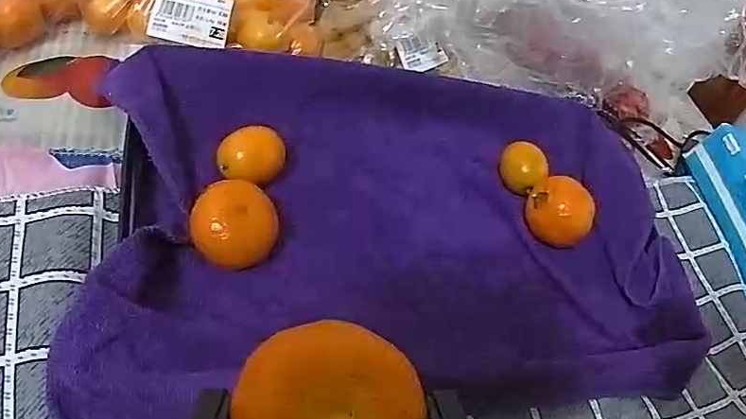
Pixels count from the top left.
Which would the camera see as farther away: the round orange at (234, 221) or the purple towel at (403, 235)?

the purple towel

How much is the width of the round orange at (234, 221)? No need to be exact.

~4 cm

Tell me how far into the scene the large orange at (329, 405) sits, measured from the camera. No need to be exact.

~10 cm

